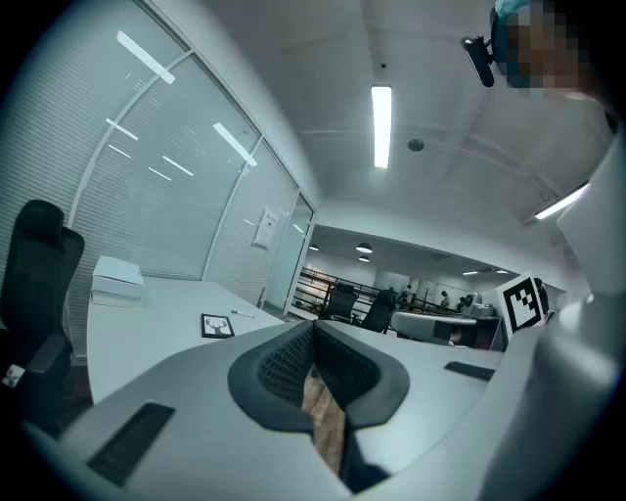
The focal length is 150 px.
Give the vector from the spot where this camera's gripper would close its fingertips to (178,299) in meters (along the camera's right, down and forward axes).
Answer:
(-0.830, 0.254, 0.592)

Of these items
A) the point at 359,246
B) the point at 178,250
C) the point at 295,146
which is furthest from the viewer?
the point at 359,246

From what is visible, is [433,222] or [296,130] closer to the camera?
[296,130]

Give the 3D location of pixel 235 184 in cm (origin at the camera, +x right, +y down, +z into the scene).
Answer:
(-78.6, -67.0, 134.2)

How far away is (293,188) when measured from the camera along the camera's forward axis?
7.845 feet

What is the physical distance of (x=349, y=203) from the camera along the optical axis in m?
3.432

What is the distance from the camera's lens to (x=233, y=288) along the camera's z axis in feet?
5.457

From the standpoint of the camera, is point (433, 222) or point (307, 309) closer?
point (433, 222)

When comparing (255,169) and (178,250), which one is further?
(255,169)

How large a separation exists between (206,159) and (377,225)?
3169 mm

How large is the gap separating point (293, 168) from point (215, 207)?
57.93 inches

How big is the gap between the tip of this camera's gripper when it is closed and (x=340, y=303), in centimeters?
288.5

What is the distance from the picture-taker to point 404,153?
2339 millimetres

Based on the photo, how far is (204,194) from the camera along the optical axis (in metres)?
1.082

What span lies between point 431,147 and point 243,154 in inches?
120.70

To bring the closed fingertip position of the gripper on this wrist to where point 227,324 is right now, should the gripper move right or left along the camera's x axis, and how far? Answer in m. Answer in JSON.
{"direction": "left", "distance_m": 0.470}

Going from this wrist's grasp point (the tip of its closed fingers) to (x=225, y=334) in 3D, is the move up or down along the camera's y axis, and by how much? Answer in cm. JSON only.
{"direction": "down", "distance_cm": 35.7}

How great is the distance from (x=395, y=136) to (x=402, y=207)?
1544mm

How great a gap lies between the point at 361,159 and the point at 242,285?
341.6 centimetres

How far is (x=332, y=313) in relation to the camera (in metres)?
2.695

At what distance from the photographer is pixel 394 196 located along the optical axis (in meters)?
3.127

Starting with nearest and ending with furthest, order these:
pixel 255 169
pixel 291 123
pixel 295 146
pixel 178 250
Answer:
pixel 178 250 < pixel 255 169 < pixel 291 123 < pixel 295 146

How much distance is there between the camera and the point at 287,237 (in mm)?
2645

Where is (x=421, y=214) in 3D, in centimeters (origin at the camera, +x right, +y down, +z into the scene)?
(242.1, -78.7, 282.8)

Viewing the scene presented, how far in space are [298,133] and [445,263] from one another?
5.335 meters

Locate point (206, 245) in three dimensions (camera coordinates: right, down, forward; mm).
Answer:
(-992, -46, 1224)

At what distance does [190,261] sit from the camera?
1.097 meters
